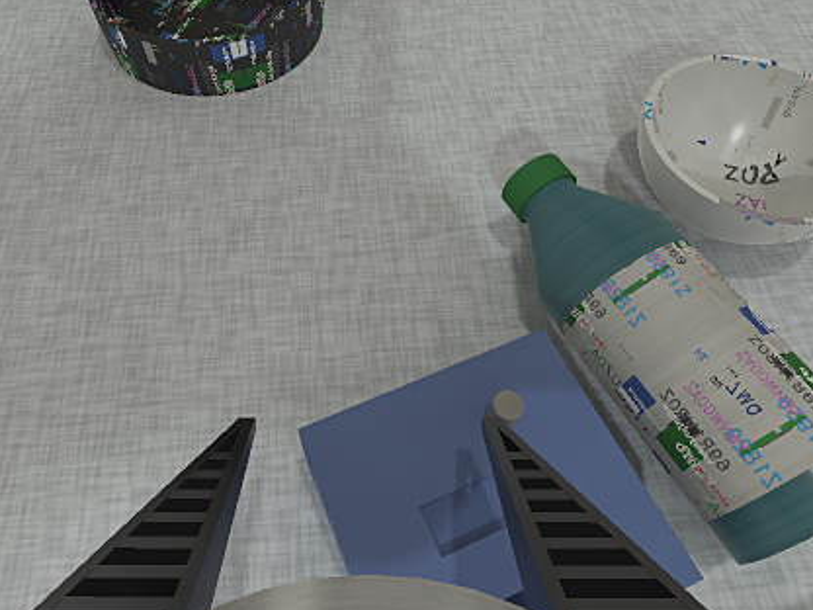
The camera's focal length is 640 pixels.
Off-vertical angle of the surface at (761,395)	77 deg
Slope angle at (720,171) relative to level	1 deg
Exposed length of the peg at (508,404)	11 mm
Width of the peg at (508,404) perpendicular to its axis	10 mm
